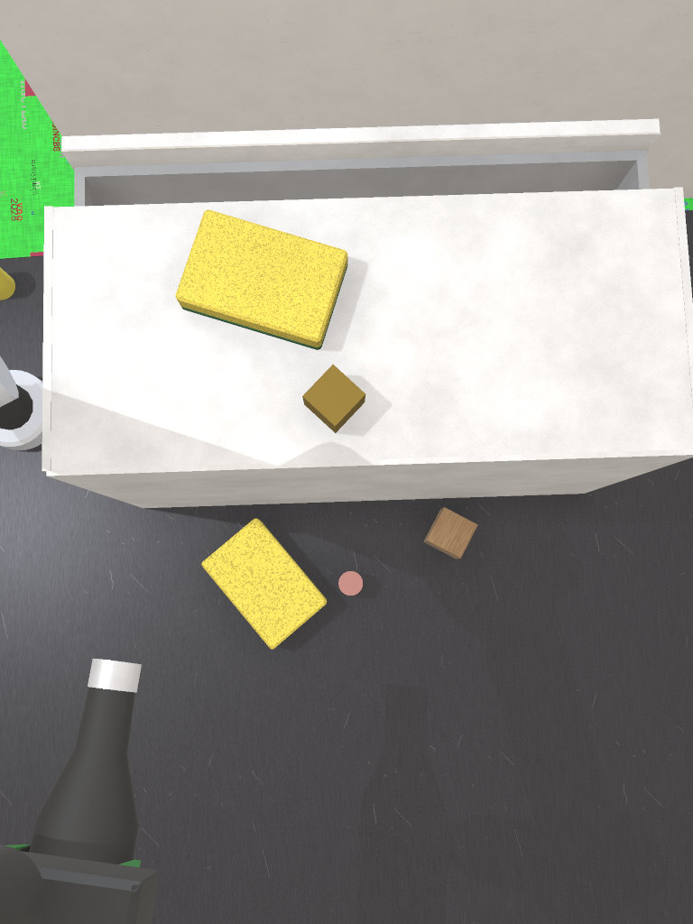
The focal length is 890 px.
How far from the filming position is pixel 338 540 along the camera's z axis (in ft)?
3.02

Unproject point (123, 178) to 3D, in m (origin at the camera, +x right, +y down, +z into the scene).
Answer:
(-0.173, -0.220, 0.691)

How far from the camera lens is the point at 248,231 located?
0.62 metres

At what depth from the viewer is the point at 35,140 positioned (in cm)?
182.3

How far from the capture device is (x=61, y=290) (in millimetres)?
639

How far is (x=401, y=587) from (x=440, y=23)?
752 mm

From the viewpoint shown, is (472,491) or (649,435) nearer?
(649,435)

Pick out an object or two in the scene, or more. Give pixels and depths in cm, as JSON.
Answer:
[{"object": "block", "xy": [334, 398], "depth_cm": 59.9}]

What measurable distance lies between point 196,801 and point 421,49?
3.275 feet

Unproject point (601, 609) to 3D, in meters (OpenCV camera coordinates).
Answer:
(0.261, 0.151, 0.914)

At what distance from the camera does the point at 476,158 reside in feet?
2.26

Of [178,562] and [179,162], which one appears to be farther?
[178,562]

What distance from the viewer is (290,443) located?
626 millimetres

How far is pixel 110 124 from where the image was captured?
4.454ft

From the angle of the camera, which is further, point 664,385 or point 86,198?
point 86,198

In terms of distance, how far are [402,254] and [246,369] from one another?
14.0cm

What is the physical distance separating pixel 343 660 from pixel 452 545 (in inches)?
6.39

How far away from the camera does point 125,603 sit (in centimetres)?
91.2
